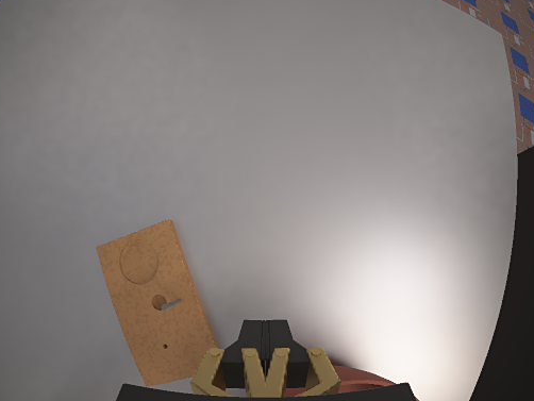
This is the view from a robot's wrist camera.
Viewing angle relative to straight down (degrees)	11
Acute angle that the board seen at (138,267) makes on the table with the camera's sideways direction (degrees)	69
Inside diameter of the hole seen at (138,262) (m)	0.041
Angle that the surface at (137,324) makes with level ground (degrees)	0
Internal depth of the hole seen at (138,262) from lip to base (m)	0.004
